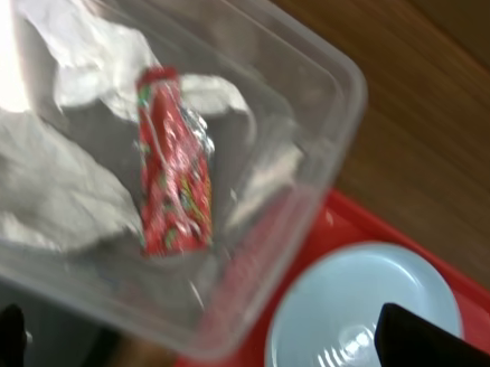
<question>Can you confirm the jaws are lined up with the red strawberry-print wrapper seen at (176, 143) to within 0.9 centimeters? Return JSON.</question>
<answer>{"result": false}</answer>
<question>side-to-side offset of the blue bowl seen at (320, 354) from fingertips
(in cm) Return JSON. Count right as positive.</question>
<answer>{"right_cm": 10.4}</answer>
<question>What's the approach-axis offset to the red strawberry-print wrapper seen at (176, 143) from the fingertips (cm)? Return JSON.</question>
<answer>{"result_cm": 18.0}</answer>
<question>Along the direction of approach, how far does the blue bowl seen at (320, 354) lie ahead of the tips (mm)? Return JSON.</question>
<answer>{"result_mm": 152}</answer>
